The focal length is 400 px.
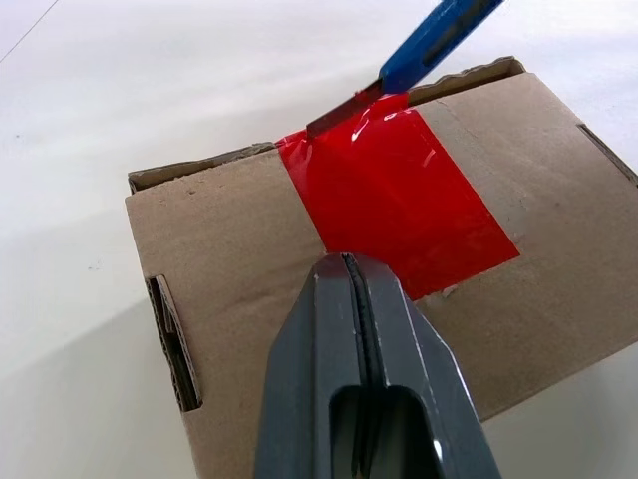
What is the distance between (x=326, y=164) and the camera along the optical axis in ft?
0.395

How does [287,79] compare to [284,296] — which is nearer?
[284,296]

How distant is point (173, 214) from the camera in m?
0.111

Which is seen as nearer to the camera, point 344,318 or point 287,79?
point 344,318

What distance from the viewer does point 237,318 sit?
9.7cm

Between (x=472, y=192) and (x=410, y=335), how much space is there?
2.65 inches

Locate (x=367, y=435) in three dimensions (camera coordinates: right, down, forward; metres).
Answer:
(0.008, 0.031, 0.061)

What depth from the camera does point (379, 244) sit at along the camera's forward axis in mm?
108

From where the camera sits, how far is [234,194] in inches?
4.47

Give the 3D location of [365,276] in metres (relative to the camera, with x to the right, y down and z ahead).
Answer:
(0.010, 0.007, 0.081)

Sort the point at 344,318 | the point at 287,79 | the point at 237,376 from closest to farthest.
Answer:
the point at 344,318, the point at 237,376, the point at 287,79

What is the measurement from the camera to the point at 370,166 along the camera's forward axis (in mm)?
121

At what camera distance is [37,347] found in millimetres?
143

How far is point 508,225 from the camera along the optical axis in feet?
0.364

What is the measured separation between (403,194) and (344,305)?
58 millimetres

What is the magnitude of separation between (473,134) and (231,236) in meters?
0.083

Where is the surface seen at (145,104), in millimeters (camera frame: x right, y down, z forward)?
(-90, -71, 203)

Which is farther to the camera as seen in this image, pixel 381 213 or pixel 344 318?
pixel 381 213

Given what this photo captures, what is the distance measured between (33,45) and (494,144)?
0.863ft

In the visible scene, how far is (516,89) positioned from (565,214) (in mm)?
50

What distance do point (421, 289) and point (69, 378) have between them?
12.5 centimetres

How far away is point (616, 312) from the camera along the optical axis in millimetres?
97

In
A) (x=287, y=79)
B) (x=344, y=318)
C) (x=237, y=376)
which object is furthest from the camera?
(x=287, y=79)
